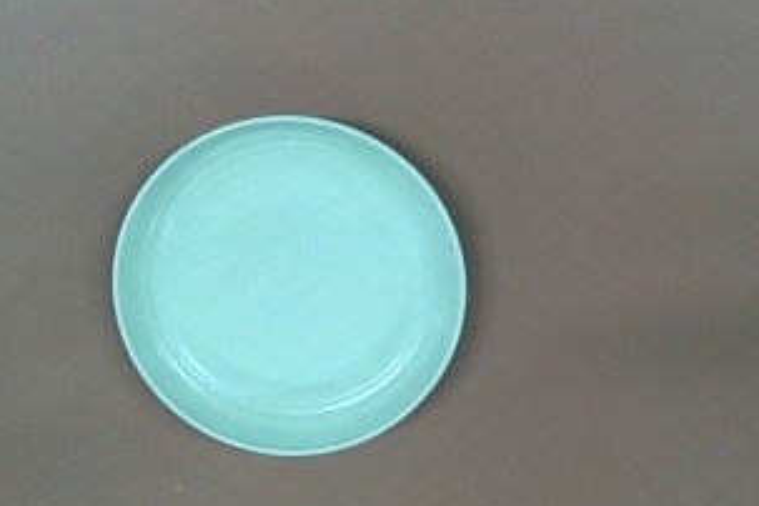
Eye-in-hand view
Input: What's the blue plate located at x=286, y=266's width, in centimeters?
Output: The blue plate located at x=286, y=266: about 20 cm.
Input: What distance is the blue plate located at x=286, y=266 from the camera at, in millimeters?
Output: 564 mm from the camera.
